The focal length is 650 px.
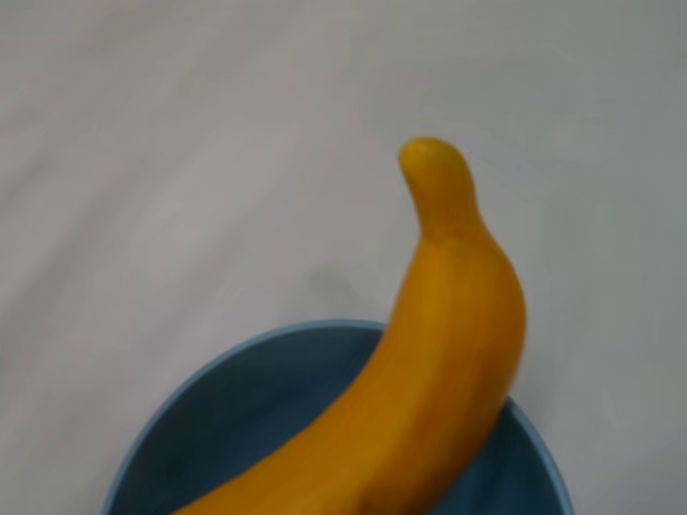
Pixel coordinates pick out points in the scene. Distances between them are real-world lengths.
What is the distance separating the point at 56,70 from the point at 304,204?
8.67 inches

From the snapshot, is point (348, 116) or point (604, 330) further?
point (348, 116)

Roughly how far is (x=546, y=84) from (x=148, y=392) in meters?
0.243

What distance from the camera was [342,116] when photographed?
351mm

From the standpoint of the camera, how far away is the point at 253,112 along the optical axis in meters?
0.369

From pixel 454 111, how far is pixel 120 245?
189 millimetres

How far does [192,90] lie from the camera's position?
39.0 centimetres

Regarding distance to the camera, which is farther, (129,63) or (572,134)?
(129,63)

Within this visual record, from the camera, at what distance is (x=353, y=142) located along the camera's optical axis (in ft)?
1.117

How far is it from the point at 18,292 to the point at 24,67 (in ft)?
0.584

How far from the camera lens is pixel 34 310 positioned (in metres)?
0.342

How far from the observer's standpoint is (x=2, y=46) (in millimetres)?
459

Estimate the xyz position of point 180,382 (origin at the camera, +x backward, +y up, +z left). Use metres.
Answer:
(-0.300, -0.057, 0.078)

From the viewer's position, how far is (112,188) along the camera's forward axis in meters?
0.369

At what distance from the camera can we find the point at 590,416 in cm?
24.9

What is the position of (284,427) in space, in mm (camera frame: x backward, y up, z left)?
(-245, -63, 25)

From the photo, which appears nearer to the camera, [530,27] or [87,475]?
[87,475]
